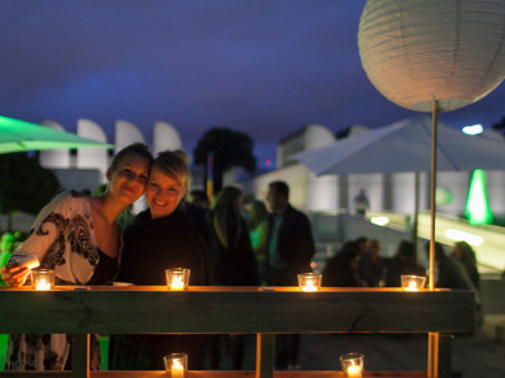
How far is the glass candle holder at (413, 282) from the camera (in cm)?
223.2
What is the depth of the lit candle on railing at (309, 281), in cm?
218.0
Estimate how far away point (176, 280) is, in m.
2.109
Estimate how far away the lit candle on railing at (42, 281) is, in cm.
210.9
